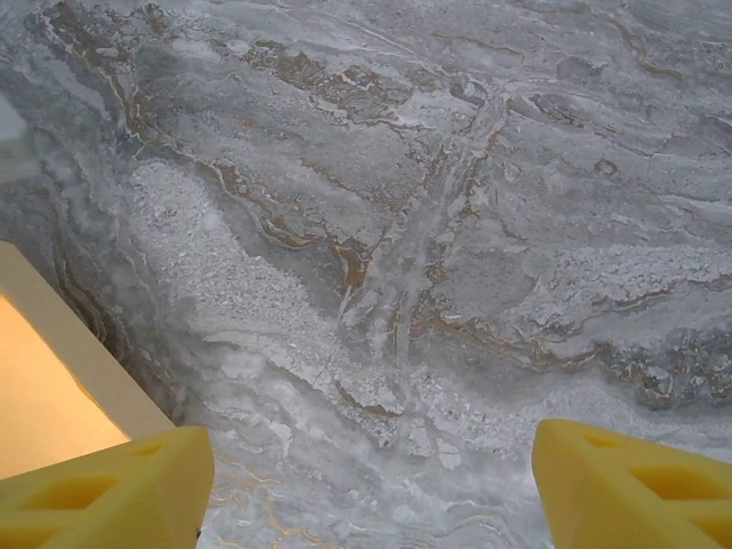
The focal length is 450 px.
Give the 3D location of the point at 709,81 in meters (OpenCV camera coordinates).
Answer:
(0.240, -0.136, 0.311)

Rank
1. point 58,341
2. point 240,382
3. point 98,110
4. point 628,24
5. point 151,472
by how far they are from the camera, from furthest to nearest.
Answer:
point 628,24, point 98,110, point 240,382, point 58,341, point 151,472

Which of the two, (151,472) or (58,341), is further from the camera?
(58,341)

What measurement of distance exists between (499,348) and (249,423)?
147mm

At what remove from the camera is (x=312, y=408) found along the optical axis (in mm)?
248

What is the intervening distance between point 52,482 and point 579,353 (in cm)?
25.4

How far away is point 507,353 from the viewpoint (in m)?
0.26

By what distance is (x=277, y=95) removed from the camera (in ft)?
1.01

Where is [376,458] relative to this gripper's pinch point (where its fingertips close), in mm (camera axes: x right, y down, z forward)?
(4, 64, 147)

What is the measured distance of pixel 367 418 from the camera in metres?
0.25

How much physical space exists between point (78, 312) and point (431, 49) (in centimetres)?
29.1

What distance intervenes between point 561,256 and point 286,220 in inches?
6.75

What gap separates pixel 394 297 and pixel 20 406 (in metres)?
0.22

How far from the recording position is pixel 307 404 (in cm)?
24.9

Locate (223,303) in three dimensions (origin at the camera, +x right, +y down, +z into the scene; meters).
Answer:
(-0.086, 0.017, 0.265)

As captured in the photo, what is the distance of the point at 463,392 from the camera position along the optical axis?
25.0 centimetres

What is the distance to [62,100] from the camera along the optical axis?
30.7 centimetres

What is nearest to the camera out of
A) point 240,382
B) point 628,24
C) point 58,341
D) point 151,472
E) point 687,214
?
point 151,472

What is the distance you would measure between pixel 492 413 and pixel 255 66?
277 millimetres

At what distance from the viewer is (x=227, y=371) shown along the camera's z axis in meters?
0.25

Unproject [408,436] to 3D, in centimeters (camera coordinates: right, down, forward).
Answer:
(2.3, 8.8, 24.4)

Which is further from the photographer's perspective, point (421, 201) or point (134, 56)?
point (134, 56)

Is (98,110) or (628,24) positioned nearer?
(98,110)

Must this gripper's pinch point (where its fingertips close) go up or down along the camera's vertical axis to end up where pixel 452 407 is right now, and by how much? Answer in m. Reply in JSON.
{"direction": "down", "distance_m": 0.038}

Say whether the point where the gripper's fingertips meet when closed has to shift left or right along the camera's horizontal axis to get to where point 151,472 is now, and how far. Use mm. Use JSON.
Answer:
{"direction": "left", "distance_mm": 36}

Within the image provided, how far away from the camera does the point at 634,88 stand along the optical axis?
12.17 inches

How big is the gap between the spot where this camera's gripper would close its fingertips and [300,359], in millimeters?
168
